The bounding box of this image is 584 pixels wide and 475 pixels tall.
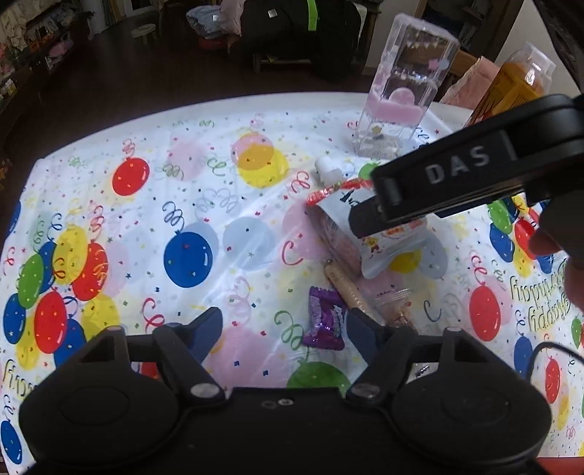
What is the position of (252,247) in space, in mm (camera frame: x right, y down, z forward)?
(-25, -1, 200)

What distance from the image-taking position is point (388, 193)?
0.088 metres

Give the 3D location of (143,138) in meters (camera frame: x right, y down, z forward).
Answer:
(-0.153, -0.117, 0.244)

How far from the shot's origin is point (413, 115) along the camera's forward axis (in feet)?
0.670

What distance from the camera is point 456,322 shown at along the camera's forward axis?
18.7cm

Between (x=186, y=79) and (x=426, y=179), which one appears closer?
(x=426, y=179)

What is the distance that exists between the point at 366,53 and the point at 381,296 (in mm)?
1903

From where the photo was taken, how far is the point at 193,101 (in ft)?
4.369

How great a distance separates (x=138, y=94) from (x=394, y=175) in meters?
1.901

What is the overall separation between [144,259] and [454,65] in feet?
2.649

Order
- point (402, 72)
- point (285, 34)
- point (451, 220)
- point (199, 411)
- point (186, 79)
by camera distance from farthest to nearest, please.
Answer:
1. point (186, 79)
2. point (285, 34)
3. point (451, 220)
4. point (402, 72)
5. point (199, 411)

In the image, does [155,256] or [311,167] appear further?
[311,167]

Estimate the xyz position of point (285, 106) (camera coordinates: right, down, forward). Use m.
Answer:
(-0.001, -0.160, 0.279)

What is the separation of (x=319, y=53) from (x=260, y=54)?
0.360m

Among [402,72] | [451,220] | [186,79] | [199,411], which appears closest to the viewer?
[199,411]

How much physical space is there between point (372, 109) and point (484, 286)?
0.620 feet

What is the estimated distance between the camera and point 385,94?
0.615 ft

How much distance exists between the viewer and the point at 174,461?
0.122ft

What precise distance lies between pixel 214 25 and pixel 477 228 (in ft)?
6.950

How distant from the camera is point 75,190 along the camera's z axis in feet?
0.689

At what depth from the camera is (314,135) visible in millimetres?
258

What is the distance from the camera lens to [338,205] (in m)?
0.190

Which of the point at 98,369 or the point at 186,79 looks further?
the point at 186,79
